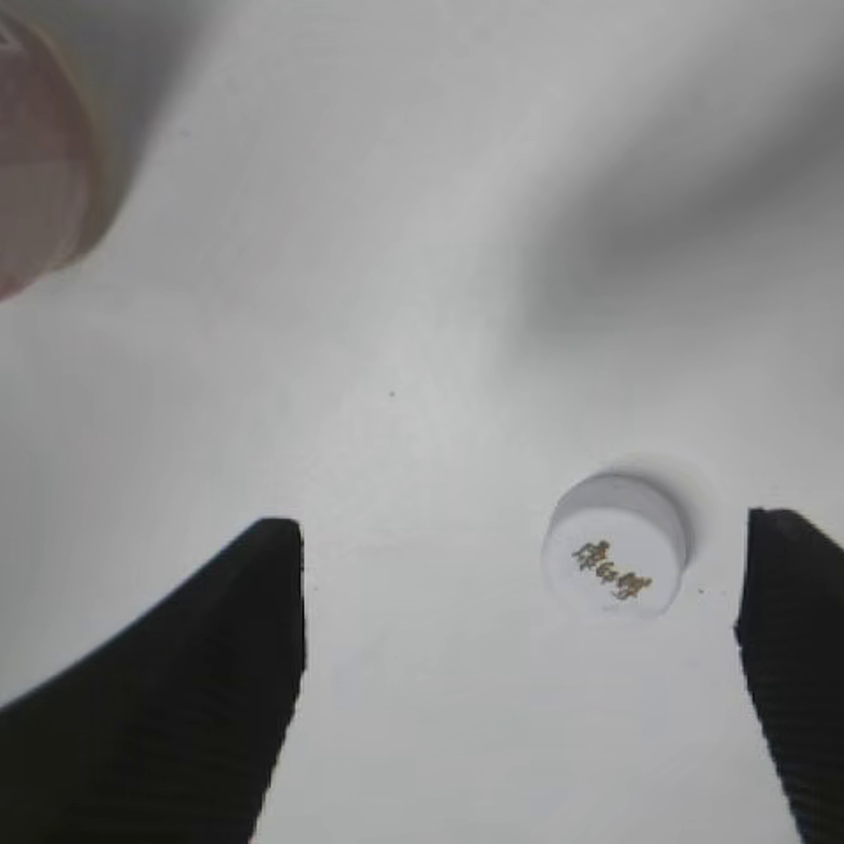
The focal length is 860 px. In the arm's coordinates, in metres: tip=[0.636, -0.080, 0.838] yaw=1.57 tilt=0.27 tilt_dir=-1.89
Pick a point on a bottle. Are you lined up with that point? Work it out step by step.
Bottle: pixel (30, 141)
Where the gripper would land: (595, 417)
Offset right in the picture ≈ -0.099 m
Offset up in the picture ≈ 0.054 m
Picture right, in the arm's axes = (cos(yaw), sin(yaw)) = (cos(1.57), sin(1.57)) = (0.001, 1.000)
Picture up, in the arm's axes = (-sin(yaw), cos(yaw)) = (-1.000, 0.001)
Move = offset right × picture right + offset up × picture up = -0.099 × (0.001, 1.000) + 0.054 × (-1.000, 0.001) = (-0.054, -0.099) m
Target = tip + move = (0.636, -0.080) + (-0.054, -0.099) = (0.582, -0.179) m
Distance to move = √((-0.054)² + (-0.099)²) = 0.113 m
Lined up (within 0.02 m)? 0.113 ≥ 0.02, so no
